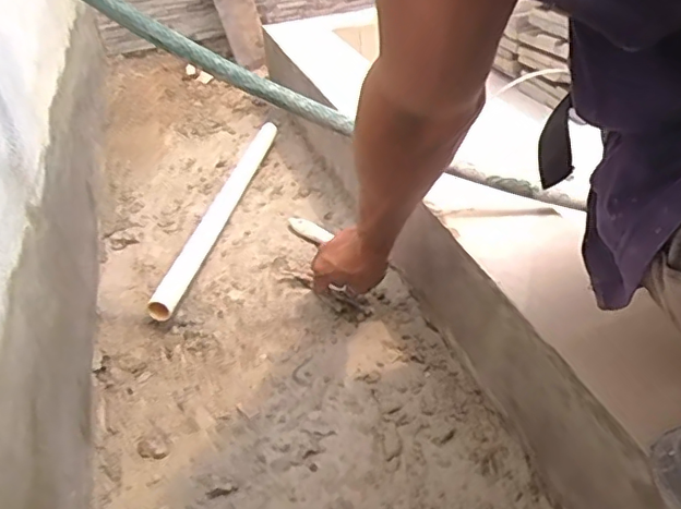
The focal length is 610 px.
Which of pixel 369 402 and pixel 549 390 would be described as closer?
pixel 549 390

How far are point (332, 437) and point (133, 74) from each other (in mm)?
1155

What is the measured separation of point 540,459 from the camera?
1.760 ft

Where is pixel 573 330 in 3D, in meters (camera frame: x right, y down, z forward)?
(0.183, 0.060, 0.476)

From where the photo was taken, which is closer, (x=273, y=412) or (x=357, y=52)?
(x=273, y=412)

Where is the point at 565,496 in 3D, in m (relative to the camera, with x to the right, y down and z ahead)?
(0.189, 0.203, 0.506)

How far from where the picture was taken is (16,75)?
26.05 inches

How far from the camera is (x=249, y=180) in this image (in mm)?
1060

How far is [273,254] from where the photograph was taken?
0.884 meters

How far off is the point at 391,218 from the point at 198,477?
1.039 feet

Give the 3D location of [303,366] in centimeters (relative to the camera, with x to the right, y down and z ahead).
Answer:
(-4.2, 13.0, 70.2)

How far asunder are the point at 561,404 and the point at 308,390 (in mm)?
289

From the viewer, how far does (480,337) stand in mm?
593

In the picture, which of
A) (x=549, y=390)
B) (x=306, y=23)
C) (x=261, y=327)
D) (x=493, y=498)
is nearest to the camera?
(x=549, y=390)

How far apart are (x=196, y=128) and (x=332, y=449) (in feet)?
2.814

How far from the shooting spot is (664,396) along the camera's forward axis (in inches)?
16.47

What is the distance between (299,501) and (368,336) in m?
0.227

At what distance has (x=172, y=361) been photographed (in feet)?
2.483

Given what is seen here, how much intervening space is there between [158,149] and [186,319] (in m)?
0.505

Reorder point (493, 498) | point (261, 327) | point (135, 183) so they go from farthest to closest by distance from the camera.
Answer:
1. point (135, 183)
2. point (261, 327)
3. point (493, 498)

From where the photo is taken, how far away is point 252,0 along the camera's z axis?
1.557 metres

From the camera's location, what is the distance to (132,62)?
1517 mm
